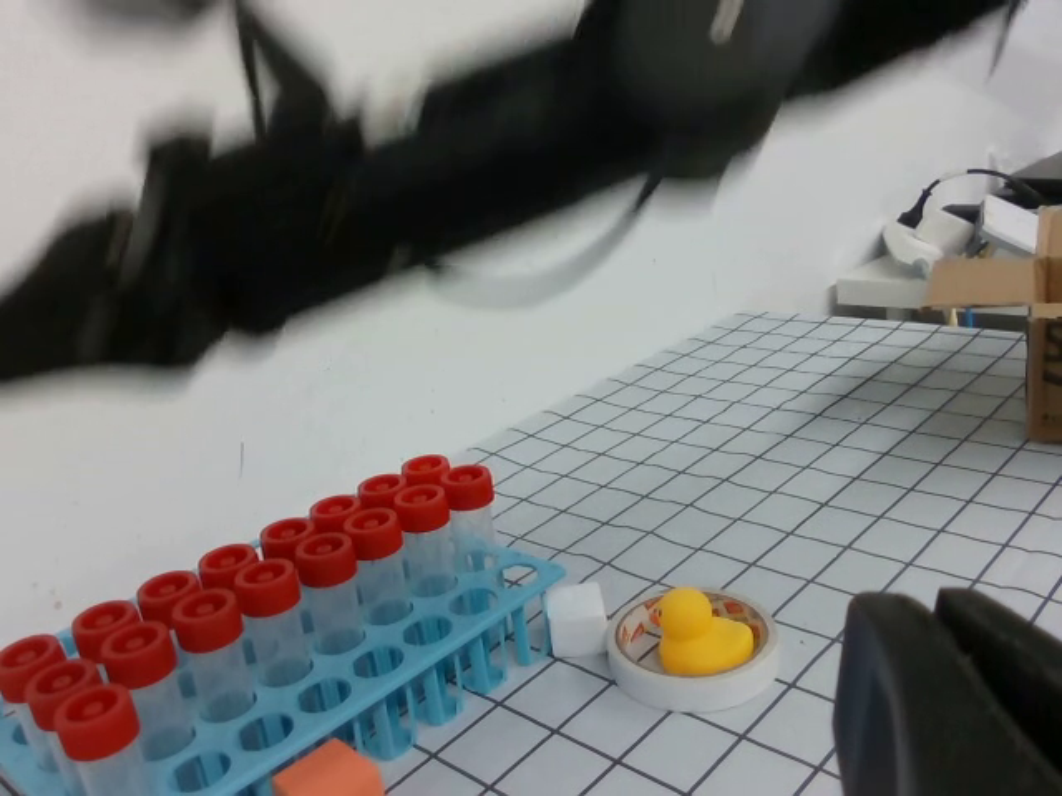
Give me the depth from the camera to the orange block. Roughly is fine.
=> 18 inches.
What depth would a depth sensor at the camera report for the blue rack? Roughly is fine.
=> 19 inches.
